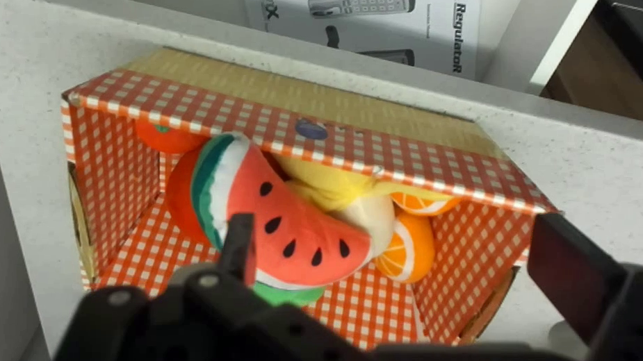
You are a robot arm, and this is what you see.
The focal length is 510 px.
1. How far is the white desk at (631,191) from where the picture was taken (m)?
0.359
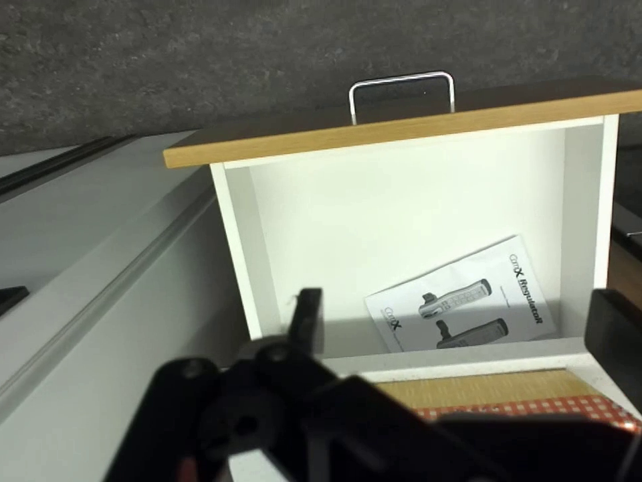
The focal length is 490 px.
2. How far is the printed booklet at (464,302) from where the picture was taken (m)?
0.619
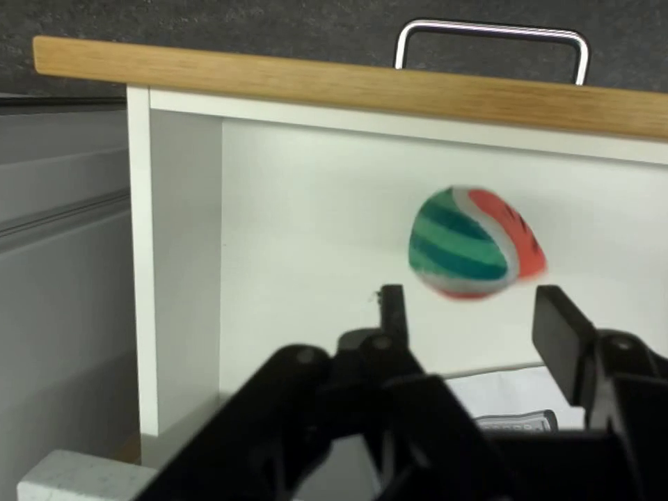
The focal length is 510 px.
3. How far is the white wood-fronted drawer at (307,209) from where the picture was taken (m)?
0.388
